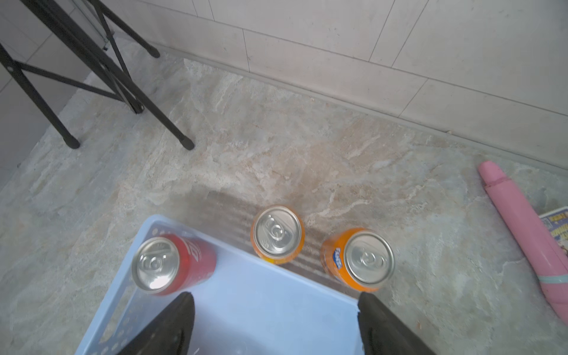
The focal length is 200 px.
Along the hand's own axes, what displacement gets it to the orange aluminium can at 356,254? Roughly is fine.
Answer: The fingertips will meet the orange aluminium can at 356,254 after a gripper-frame move of 0.09 metres to the right, 0.07 metres down and 0.10 metres forward.
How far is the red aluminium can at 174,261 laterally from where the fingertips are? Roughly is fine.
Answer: Lining my fingers up with the red aluminium can at 174,261 takes a sideways move of 0.11 metres to the left.
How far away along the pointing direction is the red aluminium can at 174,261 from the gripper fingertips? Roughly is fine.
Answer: The axial distance from the jaws to the red aluminium can at 174,261 is 0.10 metres.
